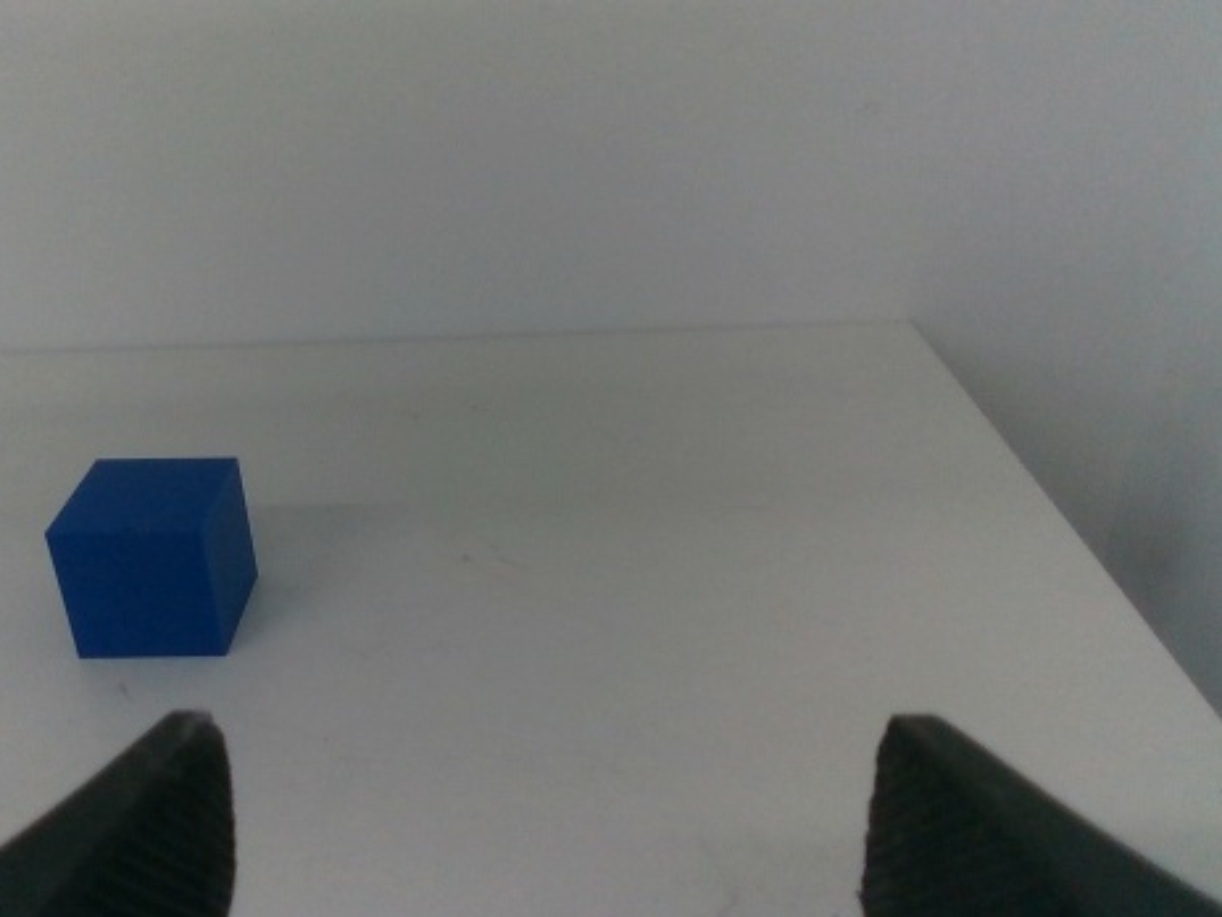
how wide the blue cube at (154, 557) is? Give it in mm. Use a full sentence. The true width of the blue cube at (154, 557) is 71 mm.
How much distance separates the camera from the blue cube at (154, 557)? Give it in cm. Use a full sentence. Along the camera's viewing axis, the blue cube at (154, 557) is 39.1 cm out.
